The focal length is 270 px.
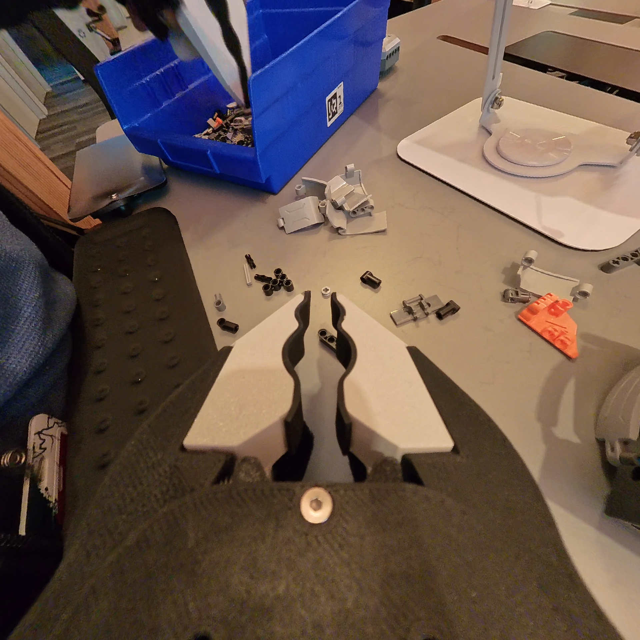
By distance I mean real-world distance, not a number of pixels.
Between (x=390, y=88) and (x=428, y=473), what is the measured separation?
0.50 metres

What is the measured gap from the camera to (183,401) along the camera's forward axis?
2.89 inches

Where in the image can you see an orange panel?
[550, 323]

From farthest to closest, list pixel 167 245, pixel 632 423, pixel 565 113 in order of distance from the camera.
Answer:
pixel 565 113, pixel 167 245, pixel 632 423

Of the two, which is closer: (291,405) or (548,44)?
(291,405)

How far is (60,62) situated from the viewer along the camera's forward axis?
4147 millimetres

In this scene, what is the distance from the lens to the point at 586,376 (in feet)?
0.53

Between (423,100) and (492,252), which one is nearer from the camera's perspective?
(492,252)

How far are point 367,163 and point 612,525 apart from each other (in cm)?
33.5

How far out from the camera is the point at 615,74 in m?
0.32

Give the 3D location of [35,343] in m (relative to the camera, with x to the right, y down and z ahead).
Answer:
(-0.156, 0.013, 0.147)

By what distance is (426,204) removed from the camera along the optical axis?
0.841ft

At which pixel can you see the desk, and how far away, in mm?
[433, 242], 231 mm

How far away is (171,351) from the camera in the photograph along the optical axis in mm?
189

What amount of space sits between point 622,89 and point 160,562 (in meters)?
0.55

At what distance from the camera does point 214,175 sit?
312 millimetres

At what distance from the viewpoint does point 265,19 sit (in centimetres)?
40.1

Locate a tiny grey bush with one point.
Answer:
(326, 290)

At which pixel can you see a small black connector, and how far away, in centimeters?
(327, 335), 19.3 centimeters

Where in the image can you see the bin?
(294, 104)

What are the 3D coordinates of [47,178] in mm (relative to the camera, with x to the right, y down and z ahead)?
(-475, -247, 468)
